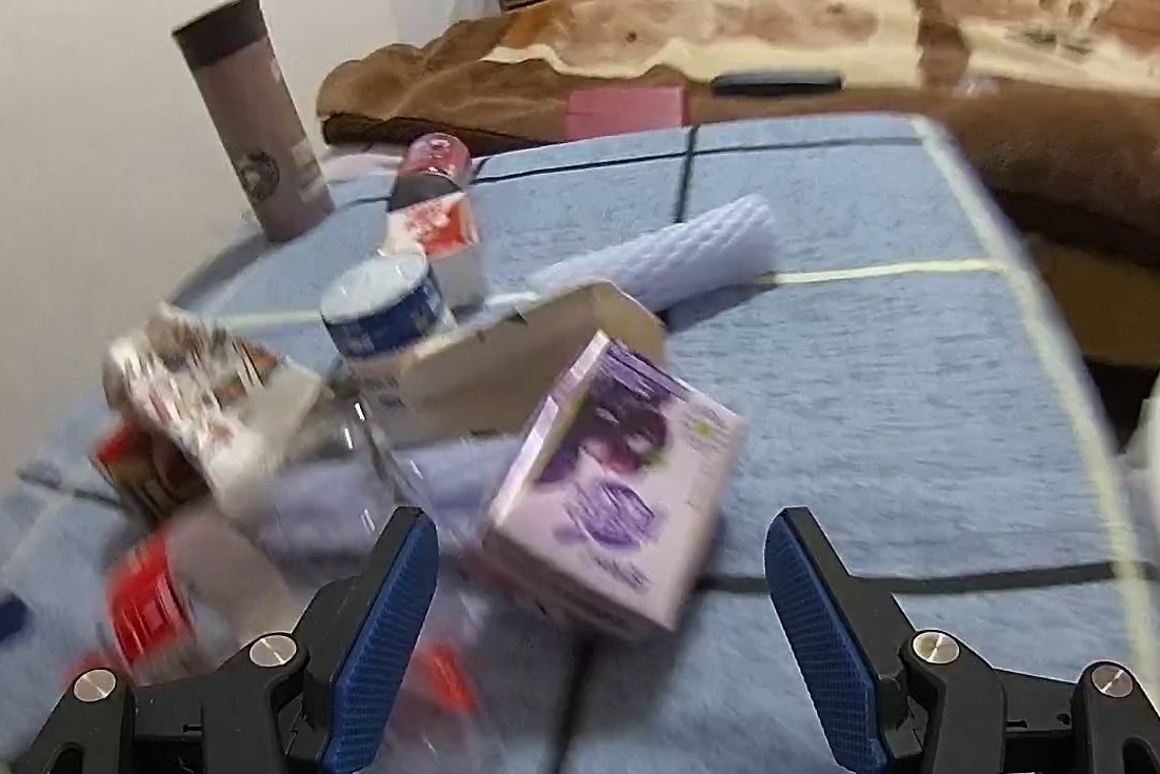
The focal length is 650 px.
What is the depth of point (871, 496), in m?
0.18
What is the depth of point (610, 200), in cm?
37.9
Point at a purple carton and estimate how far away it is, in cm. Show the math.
Pixel: (601, 519)
Endpoints: (521, 447), (711, 539)
Size in pixels = sqrt((711 - 521)^2 + (539 - 447)^2) = 211 px
Real size ≈ 5.3 cm
Distance = focal length * real size / size in pixels = 650 * 5.3 / 211 = 16.3 cm
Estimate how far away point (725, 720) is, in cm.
14.2
